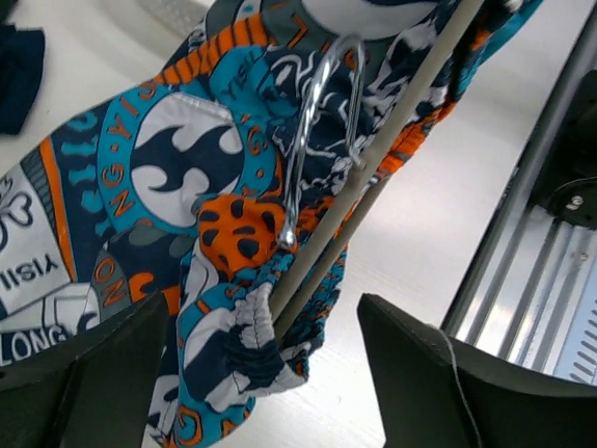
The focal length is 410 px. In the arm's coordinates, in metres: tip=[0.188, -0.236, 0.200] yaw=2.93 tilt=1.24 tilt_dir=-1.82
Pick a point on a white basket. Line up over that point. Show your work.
White basket: pixel (180, 16)
Going straight down, the gripper lands at: (261, 314)
Gap right in the picture ≈ -0.072 m
Gap up in the picture ≈ 0.307 m
Picture right, in the arm's axes = (cos(yaw), sin(yaw)) = (cos(2.93), sin(2.93)) = (-0.978, 0.210)
Picture up, in the arm's axes = (-sin(yaw), cos(yaw)) = (-0.210, -0.978)
Move = gap right * picture right + gap up * picture up = -0.072 * (-0.978, 0.210) + 0.307 * (-0.210, -0.978) = (0.006, -0.315) m
New position = tip + move = (0.188, -0.236) + (0.006, -0.315) = (0.194, -0.551) m
Length of the move = sqrt(0.006^2 + (-0.315)^2) = 0.315 m
Lined up to begin with (within 0.02 m)? 0.315 >= 0.02, so no
